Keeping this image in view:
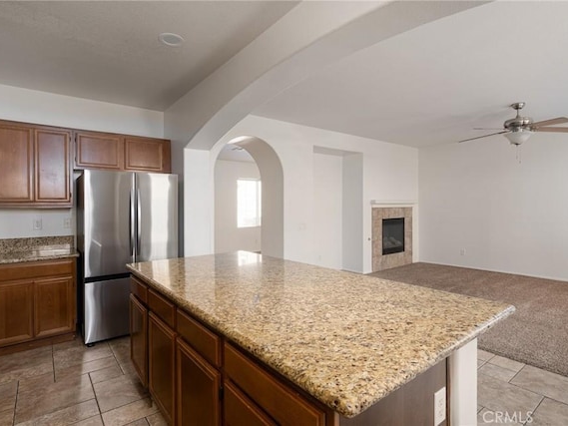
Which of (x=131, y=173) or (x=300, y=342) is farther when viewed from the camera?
(x=131, y=173)

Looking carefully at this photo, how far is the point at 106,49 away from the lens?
258 cm

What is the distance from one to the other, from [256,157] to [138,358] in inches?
135

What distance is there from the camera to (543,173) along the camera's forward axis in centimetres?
541

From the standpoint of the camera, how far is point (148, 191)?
11.3 feet

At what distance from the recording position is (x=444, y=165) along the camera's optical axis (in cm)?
671

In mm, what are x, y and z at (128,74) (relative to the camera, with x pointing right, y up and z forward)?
(-1442, 1288, 3022)

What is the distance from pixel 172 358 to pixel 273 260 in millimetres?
1072

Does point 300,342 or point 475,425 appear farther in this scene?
point 475,425

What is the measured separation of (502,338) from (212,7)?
375 cm

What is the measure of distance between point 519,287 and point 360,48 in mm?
4779

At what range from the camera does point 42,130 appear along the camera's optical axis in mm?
3282

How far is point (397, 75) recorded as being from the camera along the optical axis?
10.2ft

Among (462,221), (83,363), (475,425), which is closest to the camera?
(475,425)

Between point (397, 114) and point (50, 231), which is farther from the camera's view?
point (397, 114)

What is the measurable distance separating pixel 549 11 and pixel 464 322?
225cm

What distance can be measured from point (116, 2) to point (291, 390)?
2.37 metres

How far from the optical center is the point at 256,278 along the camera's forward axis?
1958 millimetres

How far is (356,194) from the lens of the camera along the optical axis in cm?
619

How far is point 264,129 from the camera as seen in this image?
4.57 m

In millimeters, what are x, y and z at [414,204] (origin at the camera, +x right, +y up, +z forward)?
(2928, 202, 7127)

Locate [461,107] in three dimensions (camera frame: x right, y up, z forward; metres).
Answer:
(2.28, 1.36, 4.08)

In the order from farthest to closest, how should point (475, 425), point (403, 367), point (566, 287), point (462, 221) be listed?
point (462, 221)
point (566, 287)
point (475, 425)
point (403, 367)
